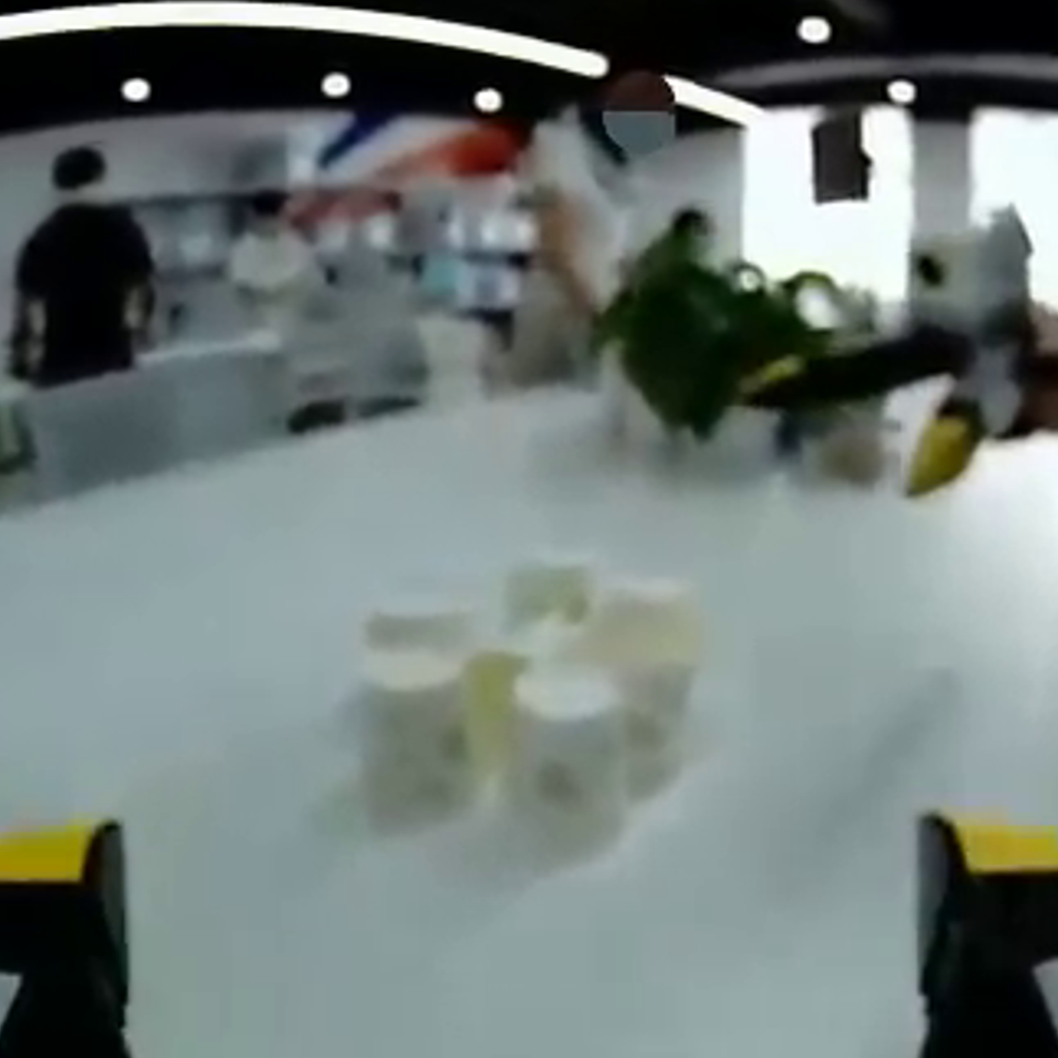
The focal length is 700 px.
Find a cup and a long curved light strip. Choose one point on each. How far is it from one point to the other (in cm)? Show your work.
Cup: at (414, 738), depth: about 33.6 cm
Long curved light strip: at (181, 11), depth: about 256.8 cm
Difference across the image: about 321.3 cm
Depth difference = 256.8 - 33.6 = 223.2 cm
Distance = sqrt(difference across the image^2 + depth difference^2) = sqrt(321.3^2 + 223.2^2) = 391.2 cm
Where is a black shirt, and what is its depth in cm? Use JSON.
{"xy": [86, 263], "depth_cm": 196.1}
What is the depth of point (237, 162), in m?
4.276
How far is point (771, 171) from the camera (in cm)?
457.5
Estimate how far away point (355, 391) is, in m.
2.653
